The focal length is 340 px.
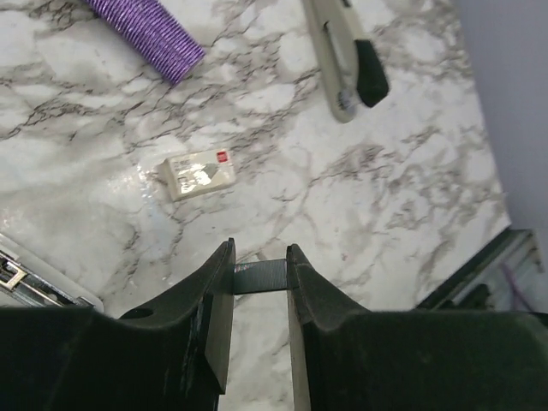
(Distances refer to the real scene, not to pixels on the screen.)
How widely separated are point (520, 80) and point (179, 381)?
0.709 meters

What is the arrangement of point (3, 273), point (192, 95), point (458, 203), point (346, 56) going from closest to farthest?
point (3, 273), point (192, 95), point (346, 56), point (458, 203)

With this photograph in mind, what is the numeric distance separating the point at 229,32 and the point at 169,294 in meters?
0.292

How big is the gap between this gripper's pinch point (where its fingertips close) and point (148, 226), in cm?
14.1

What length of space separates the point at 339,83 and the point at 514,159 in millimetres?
436

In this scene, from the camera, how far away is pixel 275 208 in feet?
1.060

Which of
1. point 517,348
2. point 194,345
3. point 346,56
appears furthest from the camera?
point 346,56

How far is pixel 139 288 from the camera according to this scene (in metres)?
0.249

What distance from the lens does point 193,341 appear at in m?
0.066

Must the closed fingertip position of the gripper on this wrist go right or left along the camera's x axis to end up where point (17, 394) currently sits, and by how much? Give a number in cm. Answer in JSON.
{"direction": "left", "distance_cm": 1.6}

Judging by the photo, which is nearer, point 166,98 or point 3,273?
point 3,273

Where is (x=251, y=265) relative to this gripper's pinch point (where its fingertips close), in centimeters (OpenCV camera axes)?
(-0.3, 0.3, -1.9)

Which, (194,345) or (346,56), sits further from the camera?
(346,56)

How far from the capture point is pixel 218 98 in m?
0.300

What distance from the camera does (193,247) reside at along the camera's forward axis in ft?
0.901

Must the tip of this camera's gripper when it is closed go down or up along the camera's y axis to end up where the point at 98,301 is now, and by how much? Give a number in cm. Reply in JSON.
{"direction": "down", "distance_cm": 4.4}

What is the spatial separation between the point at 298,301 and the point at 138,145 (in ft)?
0.717

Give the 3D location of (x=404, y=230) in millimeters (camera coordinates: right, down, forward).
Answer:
(166, 27, 432)

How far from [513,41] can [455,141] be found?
21.0 centimetres

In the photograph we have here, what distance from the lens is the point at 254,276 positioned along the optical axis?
0.420 feet

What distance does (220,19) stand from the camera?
12.13 inches

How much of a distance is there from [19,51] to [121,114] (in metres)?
0.070

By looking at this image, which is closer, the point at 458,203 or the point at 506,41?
the point at 458,203

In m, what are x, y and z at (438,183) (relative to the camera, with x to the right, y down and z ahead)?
(0.237, -0.038, 0.487)

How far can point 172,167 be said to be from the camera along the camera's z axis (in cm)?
25.4

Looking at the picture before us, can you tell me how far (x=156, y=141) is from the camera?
10.45 inches

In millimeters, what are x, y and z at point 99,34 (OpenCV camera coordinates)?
(-132, -131, 248)
